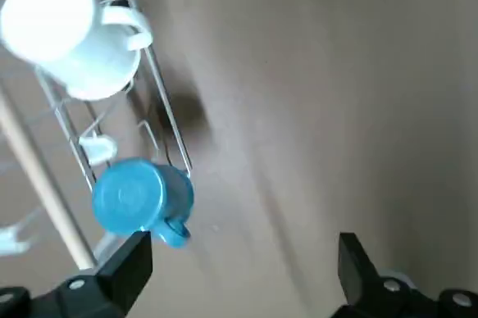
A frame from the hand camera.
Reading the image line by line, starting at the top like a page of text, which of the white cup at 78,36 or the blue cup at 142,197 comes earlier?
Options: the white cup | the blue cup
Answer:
the white cup
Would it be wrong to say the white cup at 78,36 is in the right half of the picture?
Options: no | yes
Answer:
yes
